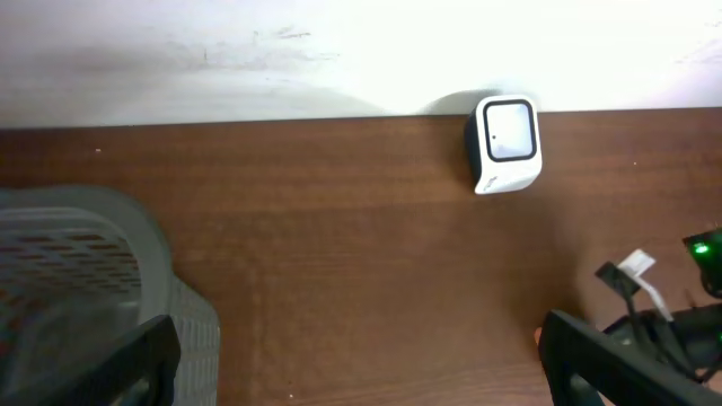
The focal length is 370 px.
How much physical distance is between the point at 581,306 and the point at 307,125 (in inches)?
19.09

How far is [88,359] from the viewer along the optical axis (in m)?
0.07

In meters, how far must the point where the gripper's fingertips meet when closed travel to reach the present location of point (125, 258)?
0.31

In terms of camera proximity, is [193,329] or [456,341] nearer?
[193,329]

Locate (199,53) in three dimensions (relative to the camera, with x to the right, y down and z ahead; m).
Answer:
(-0.200, -0.184, 0.446)

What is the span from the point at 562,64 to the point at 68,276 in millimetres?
662

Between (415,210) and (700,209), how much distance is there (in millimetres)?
459

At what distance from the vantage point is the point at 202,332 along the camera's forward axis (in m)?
0.38

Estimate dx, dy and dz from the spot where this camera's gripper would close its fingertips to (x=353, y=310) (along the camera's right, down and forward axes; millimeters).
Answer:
(-11, 110, 397)

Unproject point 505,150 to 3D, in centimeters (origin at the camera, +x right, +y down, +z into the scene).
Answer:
(20.1, -7.5, 51.2)

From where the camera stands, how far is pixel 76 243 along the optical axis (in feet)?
0.92

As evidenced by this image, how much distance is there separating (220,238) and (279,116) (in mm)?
211

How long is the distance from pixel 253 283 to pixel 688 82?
736 millimetres

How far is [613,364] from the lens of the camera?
0.226 feet

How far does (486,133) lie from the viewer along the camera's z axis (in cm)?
51.0

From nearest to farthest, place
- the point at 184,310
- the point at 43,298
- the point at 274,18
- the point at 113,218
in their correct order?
the point at 113,218
the point at 184,310
the point at 274,18
the point at 43,298

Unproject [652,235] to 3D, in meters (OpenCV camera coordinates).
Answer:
(0.445, 0.048, 0.556)

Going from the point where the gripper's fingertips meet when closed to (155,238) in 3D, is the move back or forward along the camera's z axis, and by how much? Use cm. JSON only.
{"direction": "forward", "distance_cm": 13.0}

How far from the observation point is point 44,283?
39.5 centimetres

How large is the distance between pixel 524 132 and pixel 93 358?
21.35 inches

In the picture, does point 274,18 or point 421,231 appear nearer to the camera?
point 274,18

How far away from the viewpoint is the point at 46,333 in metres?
0.44

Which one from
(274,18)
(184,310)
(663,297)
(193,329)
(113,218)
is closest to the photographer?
(113,218)

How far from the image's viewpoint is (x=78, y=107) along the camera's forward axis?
0.52m

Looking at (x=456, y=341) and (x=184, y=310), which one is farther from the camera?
(x=456, y=341)

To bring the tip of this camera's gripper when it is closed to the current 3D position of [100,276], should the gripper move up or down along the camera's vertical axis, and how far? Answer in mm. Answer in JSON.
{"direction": "down", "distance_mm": 44}

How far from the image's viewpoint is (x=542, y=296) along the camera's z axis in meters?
0.51
